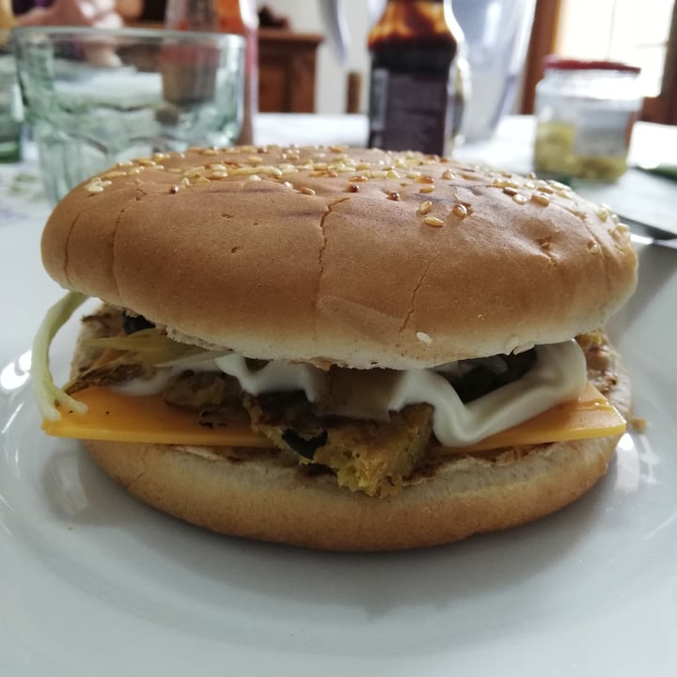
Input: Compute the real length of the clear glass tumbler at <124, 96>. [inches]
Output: Based on the photo, the length of the clear glass tumbler at <124, 96> is estimated at 2.9 inches.
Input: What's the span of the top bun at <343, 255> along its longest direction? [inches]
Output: The true length of the top bun at <343, 255>, not its pixel size, is 4.2 inches.
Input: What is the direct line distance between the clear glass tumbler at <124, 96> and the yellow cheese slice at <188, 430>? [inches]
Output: The Euclidean distance from the clear glass tumbler at <124, 96> to the yellow cheese slice at <188, 430> measures 7.7 inches.
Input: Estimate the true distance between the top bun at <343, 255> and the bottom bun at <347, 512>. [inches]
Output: The estimated distance from the bottom bun at <347, 512> to the top bun at <343, 255> is 1.8 inches.
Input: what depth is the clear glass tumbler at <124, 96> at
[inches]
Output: The camera's distance to the clear glass tumbler at <124, 96> comes out to 14.7 inches.
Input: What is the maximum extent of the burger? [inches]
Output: In the real world, the longest dimension of the burger is about 4.2 inches.
